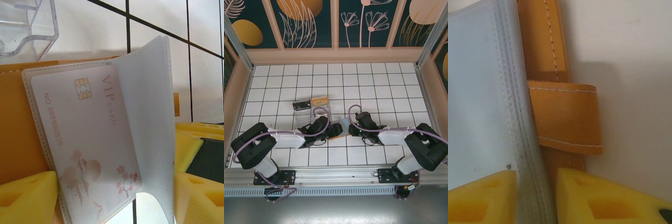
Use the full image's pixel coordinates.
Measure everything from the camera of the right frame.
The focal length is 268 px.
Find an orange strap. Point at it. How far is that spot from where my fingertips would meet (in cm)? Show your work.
Where the fingertips would meet: at (538, 183), depth ≈ 9.3 cm
Orange strap: at (566, 116), depth ≈ 8.2 cm
Forward = object depth - fingertip depth = 8.2 - 9.3 = -1.1 cm
Right of the fingertips ≈ 0.9 cm
Down from the fingertips ≈ -2.5 cm
Straight-line distance = √(forward² + right² + down²) = √((-1.1)² + 0.9² + (-2.5)²) = 2.9 cm
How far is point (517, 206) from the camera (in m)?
0.09
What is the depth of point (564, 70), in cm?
8.9
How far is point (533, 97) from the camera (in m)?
0.09
